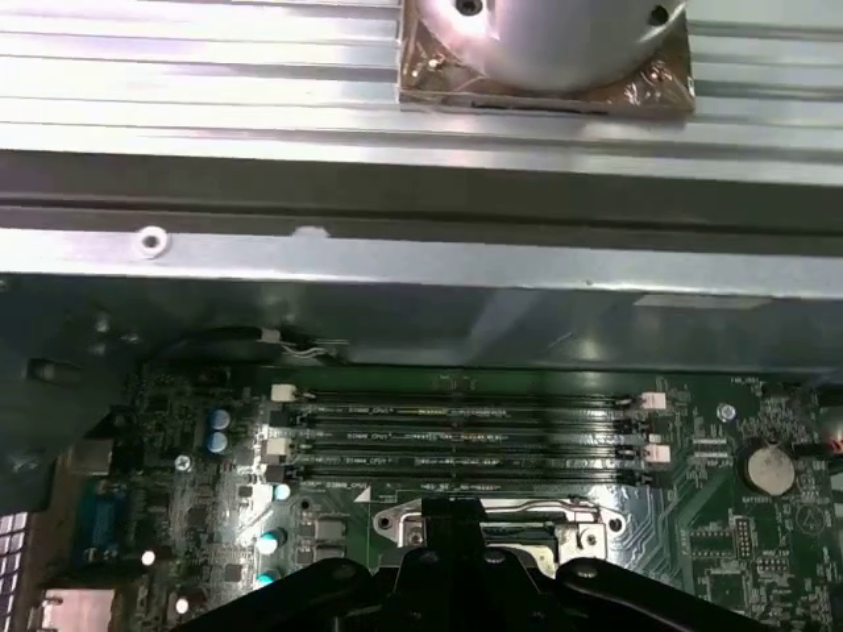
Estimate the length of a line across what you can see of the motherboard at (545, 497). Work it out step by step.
True span ≈ 30.8 cm
Edge pixels: (83, 497), (831, 497)
Apparent span = 831 − 83 = 748 px
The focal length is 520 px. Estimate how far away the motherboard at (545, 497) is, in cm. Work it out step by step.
Distance = focal length × true span / apparent span = 520 × 30.8 / 748 = 21.4 cm
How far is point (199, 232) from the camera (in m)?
0.077
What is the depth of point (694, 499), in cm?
21.9
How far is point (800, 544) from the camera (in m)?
0.217
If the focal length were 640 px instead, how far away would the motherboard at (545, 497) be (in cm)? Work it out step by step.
Distance = focal length × true span / apparent span = 640 × 30.8 / 748 = 26.4 cm
